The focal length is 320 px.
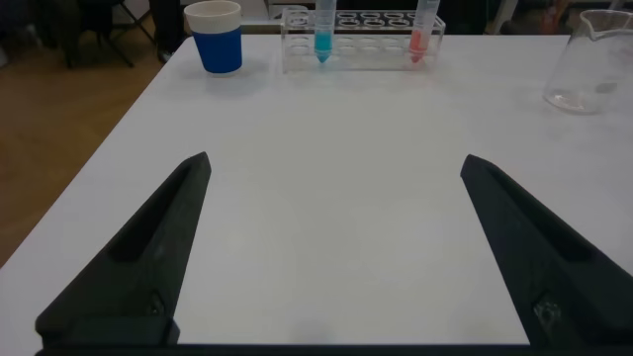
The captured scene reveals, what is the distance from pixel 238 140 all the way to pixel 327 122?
111 mm

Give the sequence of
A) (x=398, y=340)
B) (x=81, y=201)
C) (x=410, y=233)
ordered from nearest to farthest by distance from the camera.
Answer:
(x=398, y=340)
(x=410, y=233)
(x=81, y=201)

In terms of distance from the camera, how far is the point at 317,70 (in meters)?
0.499

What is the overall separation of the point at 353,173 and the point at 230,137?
0.491 ft

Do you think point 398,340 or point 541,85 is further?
point 541,85

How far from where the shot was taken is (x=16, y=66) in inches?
84.58

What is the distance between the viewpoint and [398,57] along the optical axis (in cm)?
49.7

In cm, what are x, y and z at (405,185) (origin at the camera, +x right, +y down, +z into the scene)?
(9.3, 0.9, 31.5)

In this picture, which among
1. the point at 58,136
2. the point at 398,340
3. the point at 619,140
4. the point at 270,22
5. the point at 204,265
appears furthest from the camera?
the point at 270,22

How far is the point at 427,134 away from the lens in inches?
14.90

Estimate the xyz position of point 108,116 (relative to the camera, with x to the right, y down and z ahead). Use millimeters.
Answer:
(-1093, -327, 1709)

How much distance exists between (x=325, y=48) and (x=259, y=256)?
34.1 centimetres

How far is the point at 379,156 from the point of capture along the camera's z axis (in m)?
0.348

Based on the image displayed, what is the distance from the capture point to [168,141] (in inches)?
14.43

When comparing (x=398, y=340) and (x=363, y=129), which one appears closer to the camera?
(x=398, y=340)

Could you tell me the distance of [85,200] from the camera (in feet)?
0.983

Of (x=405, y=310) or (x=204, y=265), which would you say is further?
(x=204, y=265)

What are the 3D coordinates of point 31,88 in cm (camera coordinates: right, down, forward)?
(-170.9, -54.0, 193.1)

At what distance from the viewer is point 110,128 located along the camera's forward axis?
1.632 m

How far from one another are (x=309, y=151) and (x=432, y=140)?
144mm

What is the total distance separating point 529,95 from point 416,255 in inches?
13.59

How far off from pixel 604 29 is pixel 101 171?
1.869ft

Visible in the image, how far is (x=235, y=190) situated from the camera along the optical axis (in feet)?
1.017
